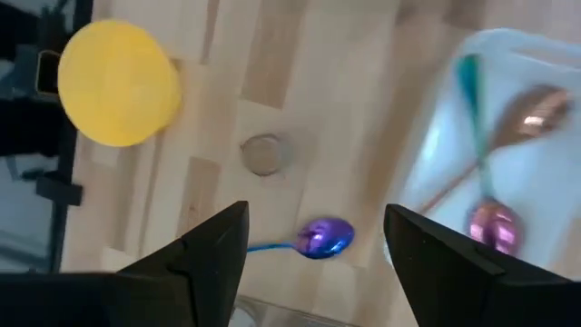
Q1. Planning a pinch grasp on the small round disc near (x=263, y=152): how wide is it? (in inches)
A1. I'd estimate 1.4in.

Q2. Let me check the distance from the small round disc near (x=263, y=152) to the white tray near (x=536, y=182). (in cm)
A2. Approximately 26.7cm.

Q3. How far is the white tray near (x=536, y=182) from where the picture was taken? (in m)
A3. Roughly 0.287m from the viewpoint.

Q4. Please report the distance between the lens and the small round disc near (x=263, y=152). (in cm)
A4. About 26.7cm from the camera.

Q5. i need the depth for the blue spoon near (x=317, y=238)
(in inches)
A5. The depth is 12.4in.

